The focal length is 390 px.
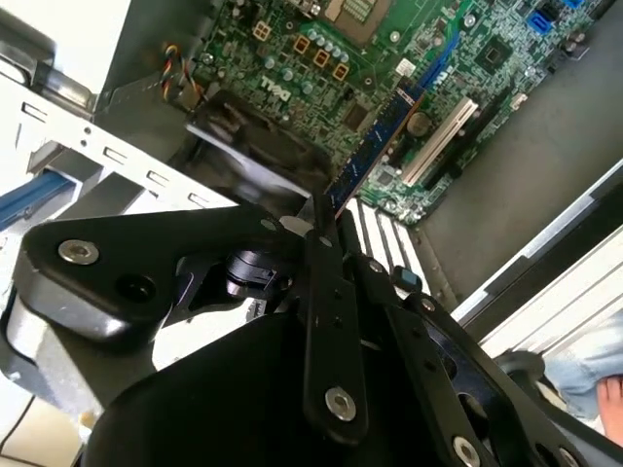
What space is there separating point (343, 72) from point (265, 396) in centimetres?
28.8

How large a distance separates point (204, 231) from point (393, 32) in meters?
0.266

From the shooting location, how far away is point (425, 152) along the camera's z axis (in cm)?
33.3

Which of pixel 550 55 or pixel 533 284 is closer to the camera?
pixel 533 284

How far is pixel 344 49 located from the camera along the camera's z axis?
0.994ft

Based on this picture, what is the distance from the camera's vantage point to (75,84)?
0.183m

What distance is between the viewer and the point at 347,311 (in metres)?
0.087

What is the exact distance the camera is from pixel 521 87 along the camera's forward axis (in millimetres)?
315

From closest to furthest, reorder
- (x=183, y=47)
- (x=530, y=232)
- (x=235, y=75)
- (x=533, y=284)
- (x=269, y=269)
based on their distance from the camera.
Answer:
(x=269, y=269)
(x=533, y=284)
(x=530, y=232)
(x=183, y=47)
(x=235, y=75)

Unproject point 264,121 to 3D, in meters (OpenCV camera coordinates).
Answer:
(-0.033, -0.080, 0.275)

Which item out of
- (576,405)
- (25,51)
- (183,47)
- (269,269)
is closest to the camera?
(269,269)

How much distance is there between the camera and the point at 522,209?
0.271m

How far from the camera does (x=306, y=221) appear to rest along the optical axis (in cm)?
14.4

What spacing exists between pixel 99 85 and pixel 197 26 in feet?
0.455

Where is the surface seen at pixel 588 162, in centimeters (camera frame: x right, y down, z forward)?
(17.5, -4.4, 23.9)

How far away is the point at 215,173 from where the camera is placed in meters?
0.210

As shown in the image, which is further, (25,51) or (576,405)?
(576,405)

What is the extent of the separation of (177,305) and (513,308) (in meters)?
0.214

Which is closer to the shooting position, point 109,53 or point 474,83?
point 109,53

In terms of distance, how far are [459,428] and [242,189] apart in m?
0.169

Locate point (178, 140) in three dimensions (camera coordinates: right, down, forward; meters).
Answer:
(-0.080, -0.056, 0.233)

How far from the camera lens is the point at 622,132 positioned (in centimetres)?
22.8
